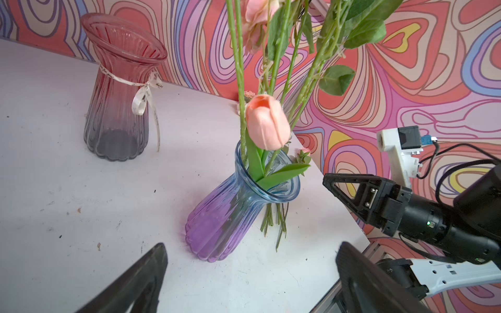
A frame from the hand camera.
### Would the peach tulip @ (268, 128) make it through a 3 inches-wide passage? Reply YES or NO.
YES

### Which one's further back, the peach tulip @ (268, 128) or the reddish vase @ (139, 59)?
I think the reddish vase.

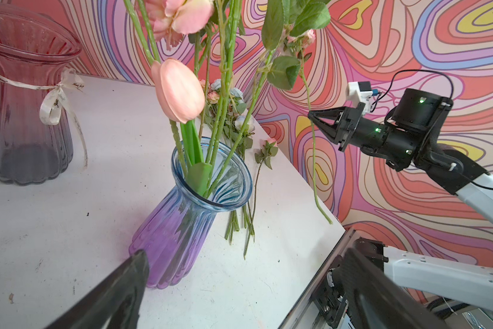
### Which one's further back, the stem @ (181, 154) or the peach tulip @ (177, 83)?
I think the stem.

